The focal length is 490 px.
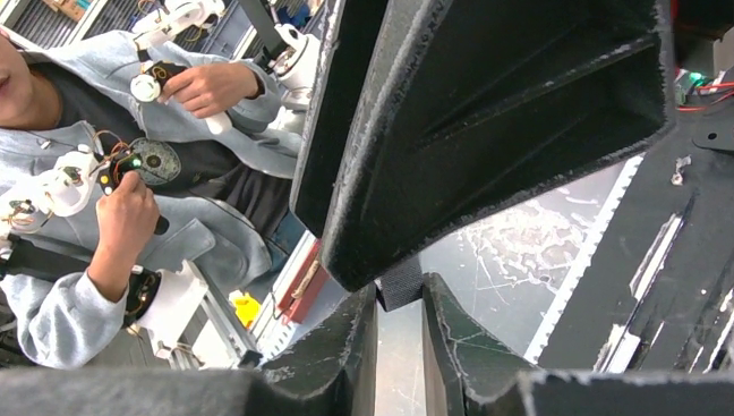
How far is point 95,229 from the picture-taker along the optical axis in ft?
2.878

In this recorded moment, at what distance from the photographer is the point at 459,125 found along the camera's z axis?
0.096 m

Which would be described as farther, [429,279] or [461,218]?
[429,279]

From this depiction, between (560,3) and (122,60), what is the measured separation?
87.9 cm

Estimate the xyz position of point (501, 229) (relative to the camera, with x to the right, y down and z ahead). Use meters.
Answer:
(0.135, 0.022, 0.481)

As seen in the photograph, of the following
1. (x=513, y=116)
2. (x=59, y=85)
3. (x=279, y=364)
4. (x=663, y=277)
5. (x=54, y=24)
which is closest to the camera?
(x=279, y=364)

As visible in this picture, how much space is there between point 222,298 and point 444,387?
0.874 metres

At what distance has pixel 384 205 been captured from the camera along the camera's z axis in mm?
101

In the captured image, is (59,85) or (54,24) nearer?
(59,85)

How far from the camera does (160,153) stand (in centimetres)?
88.2

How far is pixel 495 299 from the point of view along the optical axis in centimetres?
44.7

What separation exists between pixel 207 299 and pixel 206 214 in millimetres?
166

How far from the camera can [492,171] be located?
0.106 meters

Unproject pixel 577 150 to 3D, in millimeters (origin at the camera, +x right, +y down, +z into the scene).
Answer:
(46, -13, 104)

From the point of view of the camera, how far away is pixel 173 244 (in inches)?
36.73

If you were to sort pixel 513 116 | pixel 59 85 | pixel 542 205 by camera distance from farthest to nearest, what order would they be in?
pixel 59 85 → pixel 542 205 → pixel 513 116

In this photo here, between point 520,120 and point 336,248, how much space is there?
1.85 inches

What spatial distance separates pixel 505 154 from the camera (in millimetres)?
105

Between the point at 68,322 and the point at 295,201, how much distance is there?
2.817ft

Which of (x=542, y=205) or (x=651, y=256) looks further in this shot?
(x=542, y=205)

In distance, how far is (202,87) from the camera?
79.9 cm

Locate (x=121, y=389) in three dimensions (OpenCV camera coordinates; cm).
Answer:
(-1.7, 1.3, 3.5)

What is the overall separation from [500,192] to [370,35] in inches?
1.84
